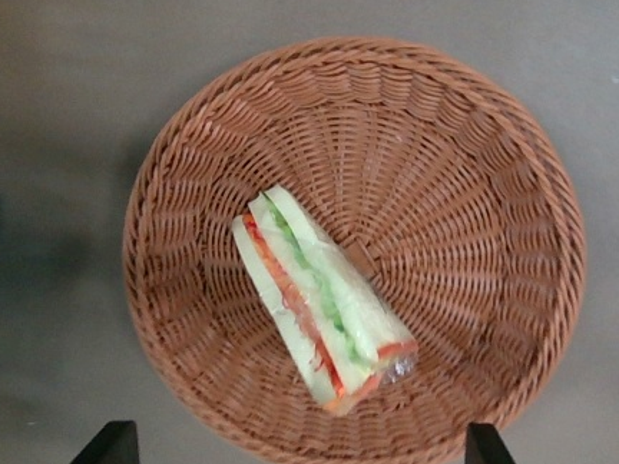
**Can you tell if the surface at (559, 394) is closer to the camera than the surface at (499, 447)? Answer yes or no.**
No.

**In this photo, does the surface at (585, 211) lie less than 20 centimeters from the point the shot was taken from? Answer yes or no.**
No.

**Between the surface at (119, 341) and the surface at (219, 20), what's closest to the camera?**
surface at (219, 20)

**Camera-to-surface at (572, 126) range? Answer in cm. Digits only.**
36.8

**Can you estimate how far the surface at (499, 447) is from the surface at (219, 20)? Answer in cm. Digits only.**
33.5

**Find out if the surface at (351, 90) is farther than 20 centimeters from the camera
Answer yes or no.**
Yes.

**Any idea how far the surface at (119, 341) is from the surface at (351, 90)? Answer in cm. Digits only.**
26.2

